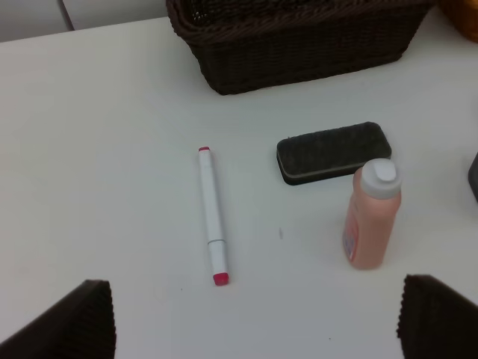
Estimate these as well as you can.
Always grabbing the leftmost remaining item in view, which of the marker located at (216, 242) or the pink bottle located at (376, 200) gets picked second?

the pink bottle

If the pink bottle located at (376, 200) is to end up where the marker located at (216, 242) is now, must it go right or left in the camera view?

left

